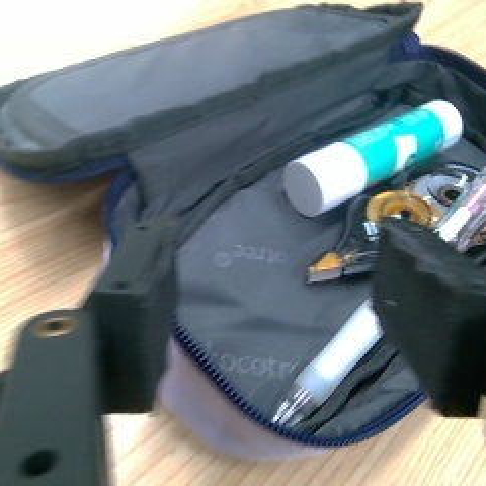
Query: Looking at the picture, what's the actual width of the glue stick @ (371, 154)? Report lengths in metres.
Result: ~0.024 m
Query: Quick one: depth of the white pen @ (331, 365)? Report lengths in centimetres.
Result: ~14.0 cm
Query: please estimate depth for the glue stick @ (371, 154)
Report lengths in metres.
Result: ~0.191 m
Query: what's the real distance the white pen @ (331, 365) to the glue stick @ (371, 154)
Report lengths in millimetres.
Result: ~97 mm
